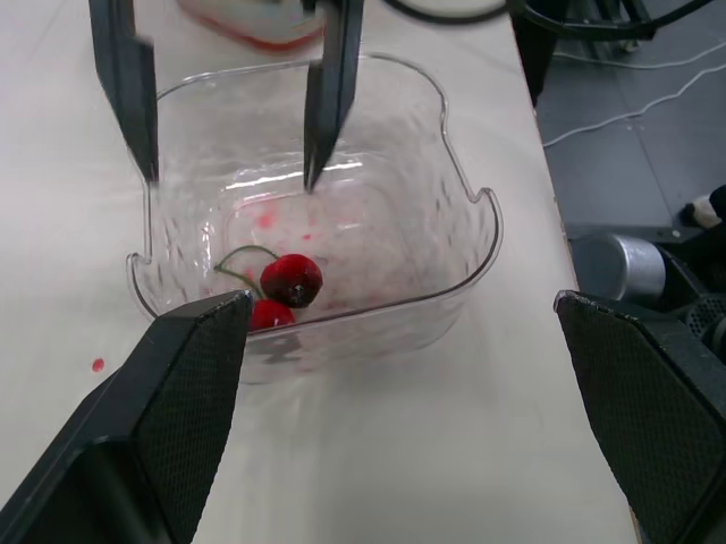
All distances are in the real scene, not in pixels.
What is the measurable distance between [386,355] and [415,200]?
10.2 cm

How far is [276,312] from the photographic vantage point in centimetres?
22.5

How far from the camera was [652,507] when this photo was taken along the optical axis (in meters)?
0.069

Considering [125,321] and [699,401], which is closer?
[699,401]

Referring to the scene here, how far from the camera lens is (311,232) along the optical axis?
26.4 cm

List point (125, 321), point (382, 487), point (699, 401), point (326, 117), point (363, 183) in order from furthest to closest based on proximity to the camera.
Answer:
point (363, 183)
point (125, 321)
point (382, 487)
point (326, 117)
point (699, 401)

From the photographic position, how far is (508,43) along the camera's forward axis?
1.181ft

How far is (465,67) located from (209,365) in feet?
1.087

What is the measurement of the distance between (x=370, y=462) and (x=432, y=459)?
28mm

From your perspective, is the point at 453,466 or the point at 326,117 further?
the point at 453,466

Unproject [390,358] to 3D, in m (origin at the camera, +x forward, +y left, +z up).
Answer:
(0.224, -0.012, -0.044)

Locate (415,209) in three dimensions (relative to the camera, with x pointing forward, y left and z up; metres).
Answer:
(0.272, -0.029, 0.038)

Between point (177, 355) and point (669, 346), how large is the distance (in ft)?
0.246

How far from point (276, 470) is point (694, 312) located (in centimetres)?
32.4

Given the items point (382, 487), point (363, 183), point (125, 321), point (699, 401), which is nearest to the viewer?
point (699, 401)

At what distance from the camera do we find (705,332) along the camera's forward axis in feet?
1.046

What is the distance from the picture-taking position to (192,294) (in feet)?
0.784

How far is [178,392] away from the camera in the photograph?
6.5cm

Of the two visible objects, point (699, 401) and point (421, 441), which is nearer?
point (699, 401)

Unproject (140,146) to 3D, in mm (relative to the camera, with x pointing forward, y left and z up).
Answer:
(157, 80, 44)

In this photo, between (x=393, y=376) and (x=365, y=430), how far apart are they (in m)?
0.029

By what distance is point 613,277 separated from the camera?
0.401 metres

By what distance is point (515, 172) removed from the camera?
0.947 ft
